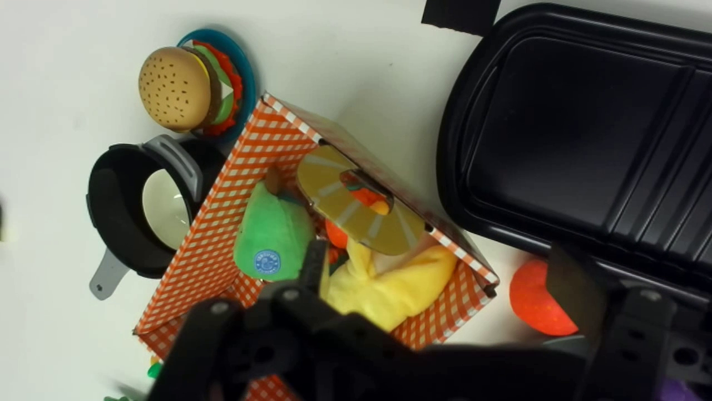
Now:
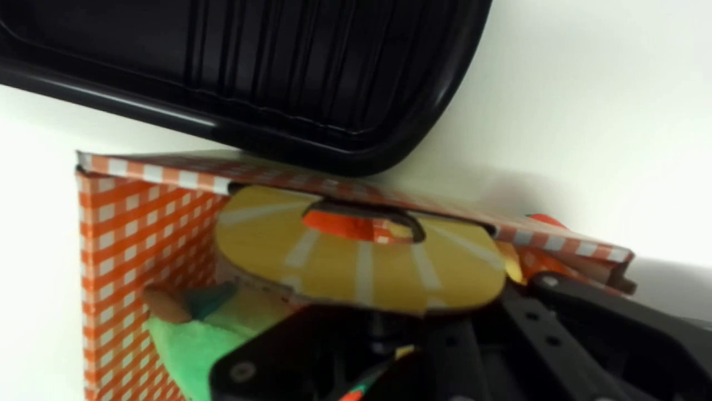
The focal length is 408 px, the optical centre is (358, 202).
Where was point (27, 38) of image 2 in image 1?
[484, 201]
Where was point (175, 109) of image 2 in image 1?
[609, 265]
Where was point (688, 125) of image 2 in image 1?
out of view
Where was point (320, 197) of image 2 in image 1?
moved
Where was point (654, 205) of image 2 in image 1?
out of view
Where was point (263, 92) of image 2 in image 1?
[666, 251]
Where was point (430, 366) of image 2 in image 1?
on the gripper
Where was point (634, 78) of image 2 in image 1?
out of view
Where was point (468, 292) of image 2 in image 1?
on the gripper
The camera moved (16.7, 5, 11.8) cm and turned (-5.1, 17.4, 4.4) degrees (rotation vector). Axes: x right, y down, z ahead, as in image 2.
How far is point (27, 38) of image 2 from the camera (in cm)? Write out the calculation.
Match in image 1: (484, 201)
Lens distortion: small
Corrected for the turn = (484, 201) rotated by (5.1, -17.4, -4.4) degrees = (355, 161)
Parallax in x = 355 - 27 = 328 px
Pixels from centre = 355 - 358 = -3 px
Depth = (focal length * move right - pixels from centre * move ahead) / parallax = (408 * 16.7 - (-3) * 11.8) / 328 = (6813.6 - (-35.4)) / 328 = 6849 / 328 = 20.9 cm
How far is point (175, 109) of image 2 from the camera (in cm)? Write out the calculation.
Match in image 1: (609, 265)
Lens distortion: small
Corrected for the turn = (609, 265) rotated by (5.1, -17.4, -4.4) degrees = (462, 210)
Parallax in x = 462 - 175 = 287 px
Pixels from centre = 462 - 358 = 104 px
Depth = (focal length * move right - pixels from centre * move ahead) / parallax = (408 * 16.7 - 104 * 11.8) / 287 = (6813.6 - 1227.2) / 287 = 5586.4 / 287 = 19.5 cm
